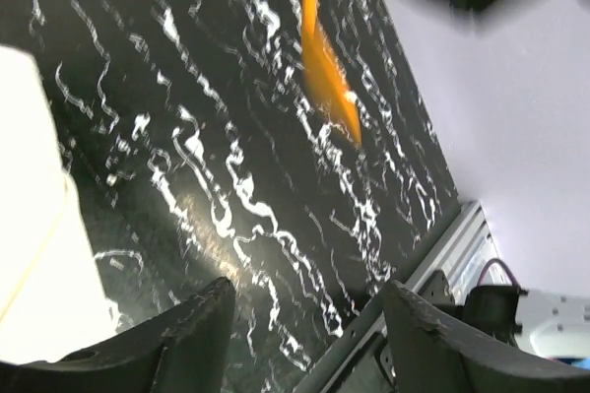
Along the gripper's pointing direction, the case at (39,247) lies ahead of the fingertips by 6.3 centimeters.
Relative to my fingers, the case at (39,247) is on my left.
